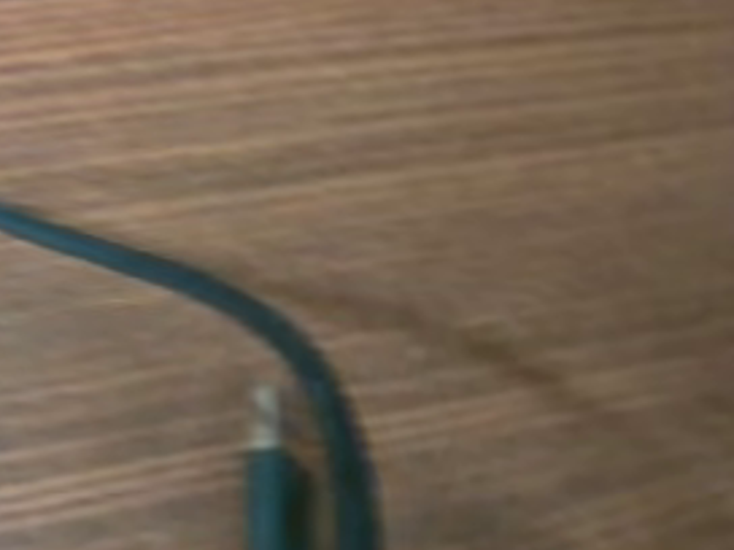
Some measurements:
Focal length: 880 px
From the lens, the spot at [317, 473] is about 16 cm away.
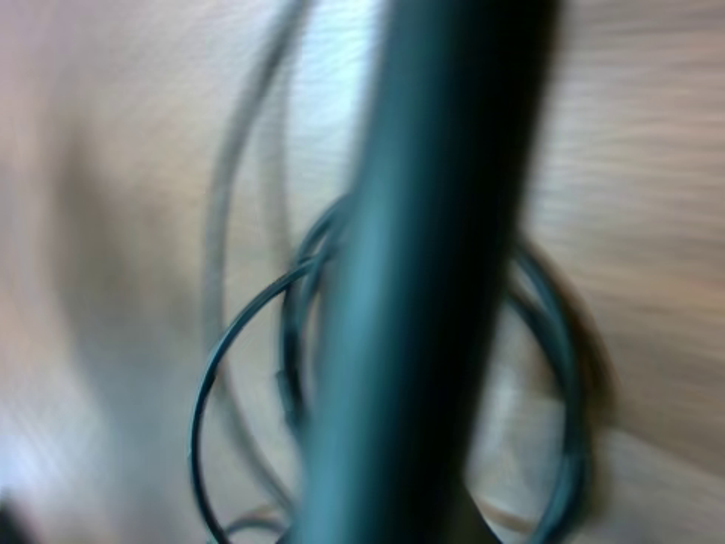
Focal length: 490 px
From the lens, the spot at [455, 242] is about 11 cm away.
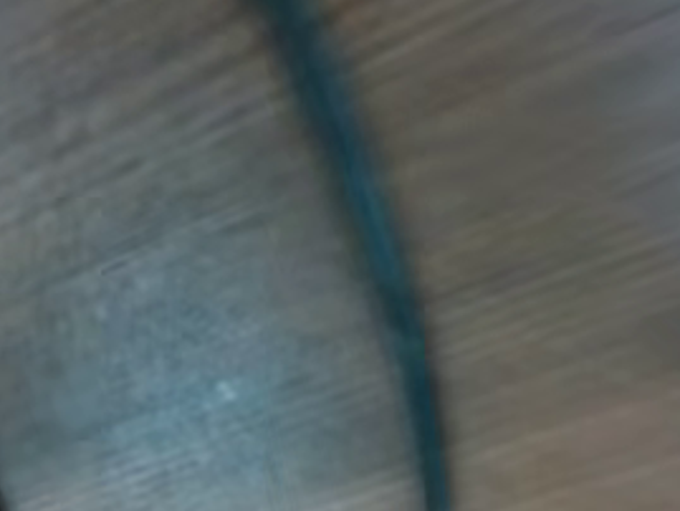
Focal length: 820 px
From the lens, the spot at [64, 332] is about 10 cm away.
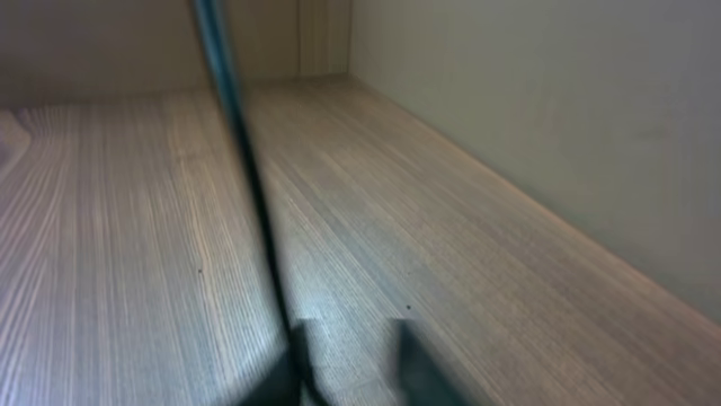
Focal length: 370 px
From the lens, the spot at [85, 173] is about 43 cm away.
